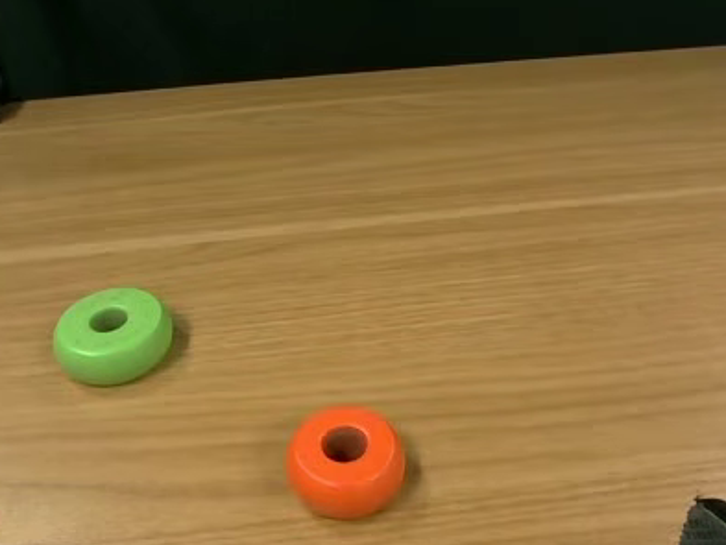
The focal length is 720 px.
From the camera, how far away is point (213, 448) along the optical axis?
0.287 m

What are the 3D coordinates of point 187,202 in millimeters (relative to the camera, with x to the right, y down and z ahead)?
(-110, -44, 443)

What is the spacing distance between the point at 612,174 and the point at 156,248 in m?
0.284

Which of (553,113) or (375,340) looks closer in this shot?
(375,340)

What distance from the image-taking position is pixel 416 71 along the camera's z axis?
60.4 cm

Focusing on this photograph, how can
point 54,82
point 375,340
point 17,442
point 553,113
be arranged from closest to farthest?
point 17,442, point 375,340, point 553,113, point 54,82

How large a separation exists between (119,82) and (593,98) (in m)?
0.448

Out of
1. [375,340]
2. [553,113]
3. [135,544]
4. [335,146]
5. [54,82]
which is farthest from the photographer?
[54,82]

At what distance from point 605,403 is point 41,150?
0.415 m

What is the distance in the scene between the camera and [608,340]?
335 millimetres

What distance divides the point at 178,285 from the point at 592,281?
0.213m

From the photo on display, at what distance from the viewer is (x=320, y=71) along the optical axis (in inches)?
27.88

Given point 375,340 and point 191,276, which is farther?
point 191,276

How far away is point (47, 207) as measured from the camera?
44.1 centimetres

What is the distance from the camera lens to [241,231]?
41.4 centimetres

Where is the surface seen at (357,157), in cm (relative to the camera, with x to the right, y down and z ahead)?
(-0.4, -7.7, 48.4)

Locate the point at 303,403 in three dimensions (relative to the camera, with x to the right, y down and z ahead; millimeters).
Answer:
(-26, 56, 306)

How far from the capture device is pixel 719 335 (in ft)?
1.103

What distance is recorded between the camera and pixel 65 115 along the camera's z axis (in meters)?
0.553

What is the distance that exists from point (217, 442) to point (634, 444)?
16.6 centimetres

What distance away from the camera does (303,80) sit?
1.955ft

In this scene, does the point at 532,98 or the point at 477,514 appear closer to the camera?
the point at 477,514

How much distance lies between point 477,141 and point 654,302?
0.188 m
